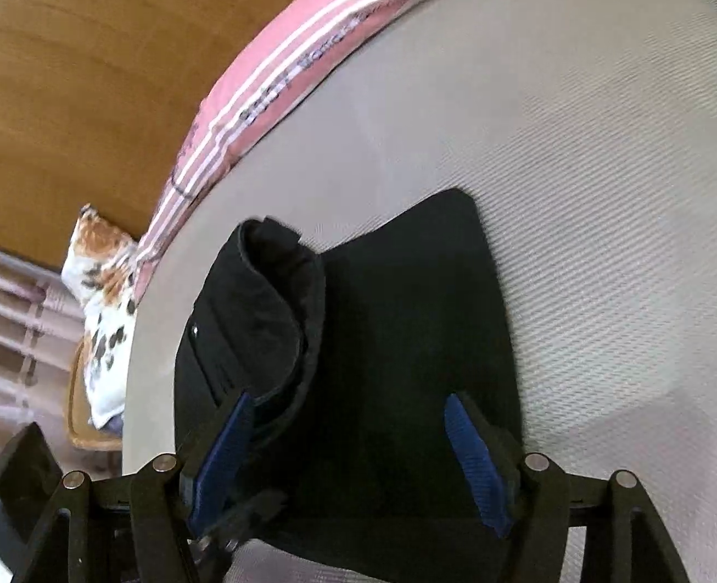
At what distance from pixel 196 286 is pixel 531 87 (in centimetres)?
45.0

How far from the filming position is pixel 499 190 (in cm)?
17.4

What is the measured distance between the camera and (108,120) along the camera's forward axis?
0.508m

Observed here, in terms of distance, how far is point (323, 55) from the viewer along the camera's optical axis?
339 millimetres

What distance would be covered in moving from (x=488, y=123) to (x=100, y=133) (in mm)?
774

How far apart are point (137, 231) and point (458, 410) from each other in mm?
1010

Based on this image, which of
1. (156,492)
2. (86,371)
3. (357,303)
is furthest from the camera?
(86,371)

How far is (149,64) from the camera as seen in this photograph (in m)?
0.434

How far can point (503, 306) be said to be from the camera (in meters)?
0.144

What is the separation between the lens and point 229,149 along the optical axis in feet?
1.470

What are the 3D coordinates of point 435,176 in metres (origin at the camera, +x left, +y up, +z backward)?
(-0.051, 0.075, -0.209)

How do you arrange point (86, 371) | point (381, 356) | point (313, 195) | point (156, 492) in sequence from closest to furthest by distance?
point (156, 492) → point (381, 356) → point (313, 195) → point (86, 371)

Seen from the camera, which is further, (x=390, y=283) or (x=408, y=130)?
(x=408, y=130)

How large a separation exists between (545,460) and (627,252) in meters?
0.106

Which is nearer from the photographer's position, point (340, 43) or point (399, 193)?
point (399, 193)

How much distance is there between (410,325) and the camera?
6.70 inches

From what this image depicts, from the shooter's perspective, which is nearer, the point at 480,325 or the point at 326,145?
the point at 480,325

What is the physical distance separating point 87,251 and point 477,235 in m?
1.005

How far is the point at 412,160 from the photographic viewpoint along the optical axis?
0.751ft

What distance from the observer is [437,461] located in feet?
0.449

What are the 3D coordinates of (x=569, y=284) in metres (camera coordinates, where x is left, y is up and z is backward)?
(-0.096, 0.004, -0.134)

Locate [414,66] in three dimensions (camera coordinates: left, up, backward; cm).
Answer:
(-5.4, 21.2, -26.5)

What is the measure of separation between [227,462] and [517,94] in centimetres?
25.2
